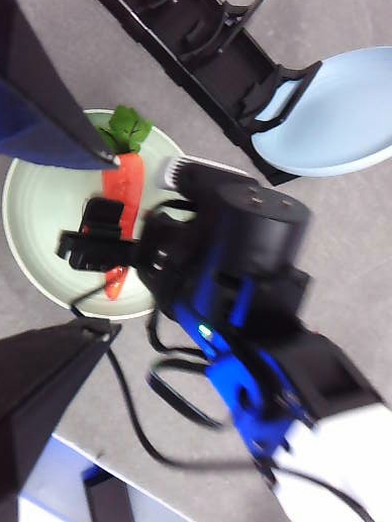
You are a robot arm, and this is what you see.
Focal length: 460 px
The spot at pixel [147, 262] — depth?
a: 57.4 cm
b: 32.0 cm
b
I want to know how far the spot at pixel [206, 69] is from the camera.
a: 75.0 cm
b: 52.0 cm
b
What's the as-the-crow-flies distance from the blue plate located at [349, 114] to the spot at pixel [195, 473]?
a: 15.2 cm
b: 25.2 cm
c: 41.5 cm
c
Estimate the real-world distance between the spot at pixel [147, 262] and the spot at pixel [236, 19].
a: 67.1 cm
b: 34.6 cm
b
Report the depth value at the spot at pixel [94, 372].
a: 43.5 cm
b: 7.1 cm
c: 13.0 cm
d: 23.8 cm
a
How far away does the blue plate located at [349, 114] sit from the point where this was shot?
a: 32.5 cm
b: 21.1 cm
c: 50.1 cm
c
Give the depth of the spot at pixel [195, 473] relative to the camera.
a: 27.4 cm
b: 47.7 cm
b
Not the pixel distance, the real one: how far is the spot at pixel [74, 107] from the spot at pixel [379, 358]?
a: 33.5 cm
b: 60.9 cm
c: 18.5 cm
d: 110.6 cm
b
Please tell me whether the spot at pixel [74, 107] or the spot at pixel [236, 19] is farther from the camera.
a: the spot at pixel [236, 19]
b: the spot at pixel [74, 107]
a
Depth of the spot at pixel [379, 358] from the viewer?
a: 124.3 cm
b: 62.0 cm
b
